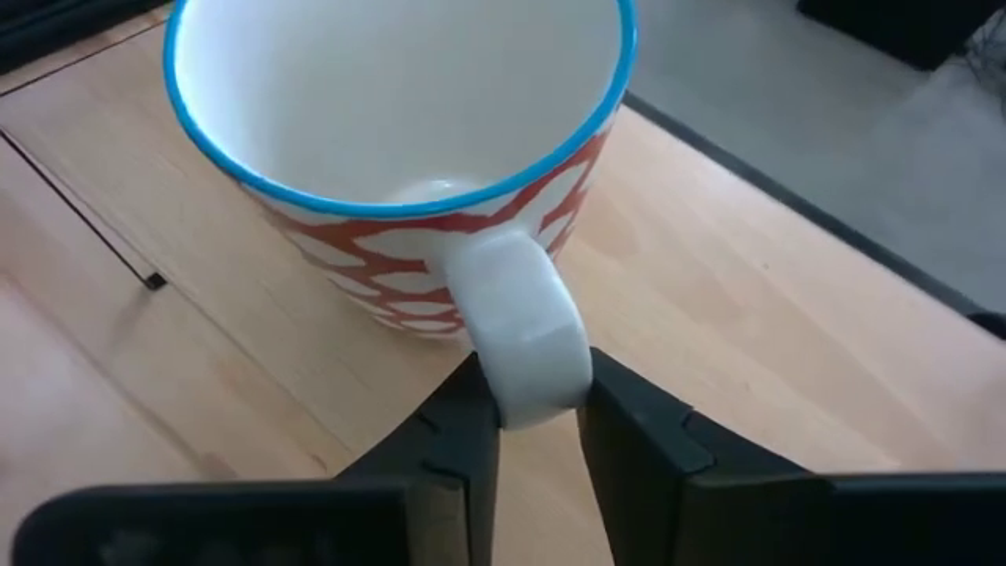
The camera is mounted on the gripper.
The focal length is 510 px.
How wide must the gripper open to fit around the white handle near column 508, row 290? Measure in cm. I'd estimate 1.8cm.
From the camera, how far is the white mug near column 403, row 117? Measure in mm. The depth is 146mm.
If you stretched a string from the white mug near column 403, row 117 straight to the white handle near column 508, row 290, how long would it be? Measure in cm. Roughly 8.1cm.
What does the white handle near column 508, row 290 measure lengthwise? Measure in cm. Probably 3.3cm.
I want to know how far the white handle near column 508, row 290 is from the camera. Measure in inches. The white handle near column 508, row 290 sits about 3.5in away.
